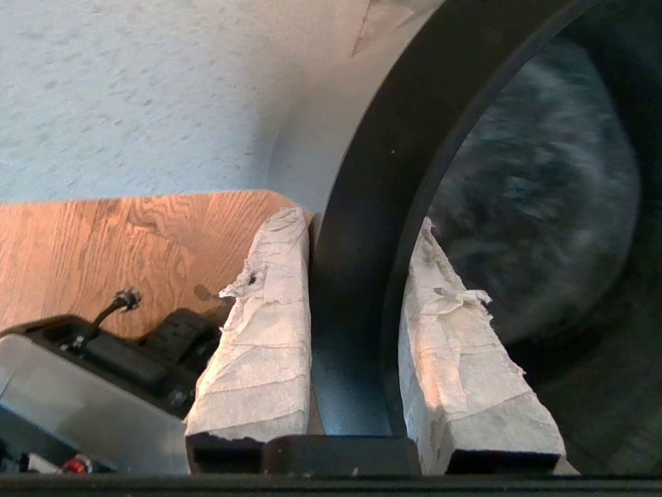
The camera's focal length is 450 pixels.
> Nearer to camera: the spot at pixel (243, 247), or the spot at pixel (86, 435)?
(A) the spot at pixel (86, 435)
(B) the spot at pixel (243, 247)
A
> The spot at pixel (126, 384) closer than the spot at pixel (184, 229)?
(A) No
(B) Yes
B
> Estimate the camera's range to the spot at pixel (178, 390).
(A) 490 millimeters
(B) 305 millimeters
A
> Farther one, the spot at pixel (112, 386) or the spot at pixel (176, 329)?
(A) the spot at pixel (112, 386)
(B) the spot at pixel (176, 329)
B
> Estimate the true distance between the spot at pixel (176, 329) and the spot at pixel (178, 390).
(A) 129 millimeters
(B) 279 millimeters
(C) 189 millimeters
A
